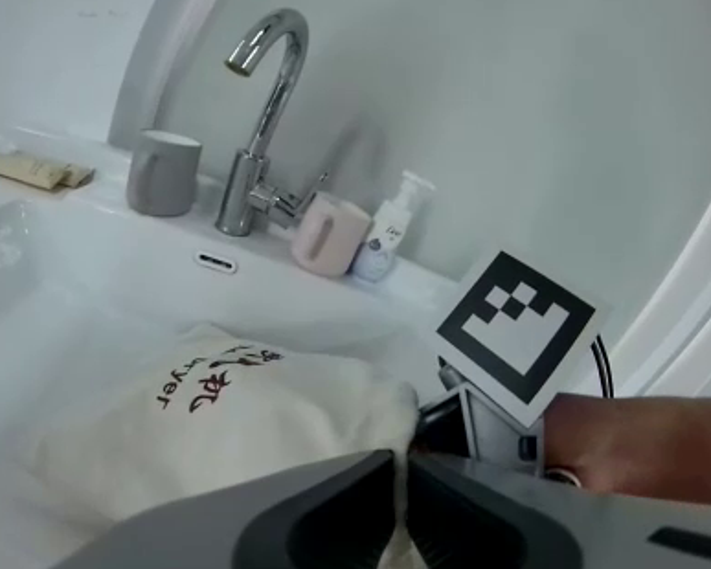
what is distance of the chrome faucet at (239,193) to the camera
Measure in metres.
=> Maybe 0.345 metres.
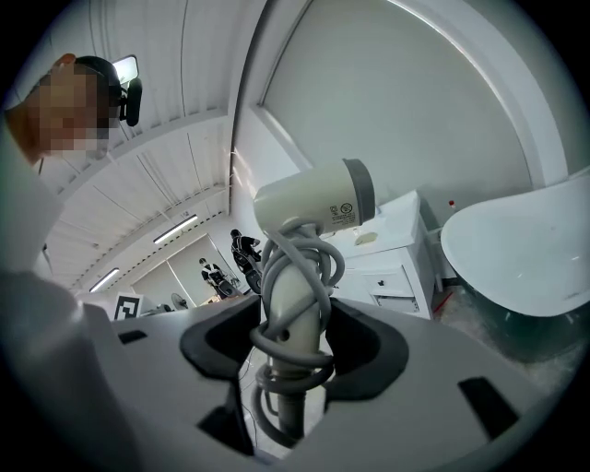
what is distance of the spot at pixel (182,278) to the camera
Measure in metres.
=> Maybe 3.736 metres.
